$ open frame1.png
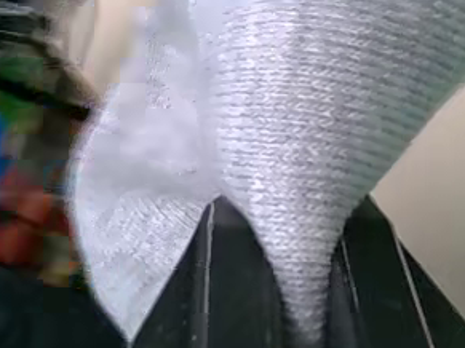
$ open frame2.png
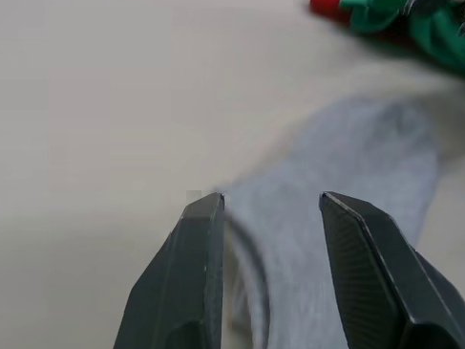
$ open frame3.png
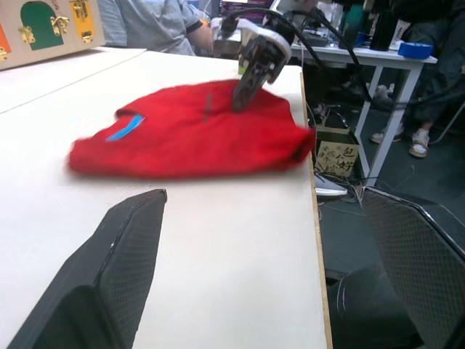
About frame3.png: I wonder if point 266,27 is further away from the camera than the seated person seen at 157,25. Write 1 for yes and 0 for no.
0
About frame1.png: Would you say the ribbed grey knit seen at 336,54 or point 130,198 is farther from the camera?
Point 130,198.
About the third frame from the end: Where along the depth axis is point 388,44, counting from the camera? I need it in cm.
The depth is 6.9 cm.
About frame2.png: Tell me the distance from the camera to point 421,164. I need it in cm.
It's 22.1 cm away.
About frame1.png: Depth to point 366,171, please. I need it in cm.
Looks like 7.1 cm.
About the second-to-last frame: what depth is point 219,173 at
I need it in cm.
Point 219,173 sits about 17.7 cm away.
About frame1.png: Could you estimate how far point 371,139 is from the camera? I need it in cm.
It's roughly 7.1 cm from the lens.
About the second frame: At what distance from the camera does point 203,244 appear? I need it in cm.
Somewhere near 7.1 cm.
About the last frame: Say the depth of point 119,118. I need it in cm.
Close to 35.3 cm.
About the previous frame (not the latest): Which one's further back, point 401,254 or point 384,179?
Point 384,179 lies farther out.
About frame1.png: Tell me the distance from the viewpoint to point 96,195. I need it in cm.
About 14.3 cm.
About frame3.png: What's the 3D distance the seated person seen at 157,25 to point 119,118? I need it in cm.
Straight line: 69.0 cm.
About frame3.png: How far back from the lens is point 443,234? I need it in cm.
Its depth is about 6.4 cm.
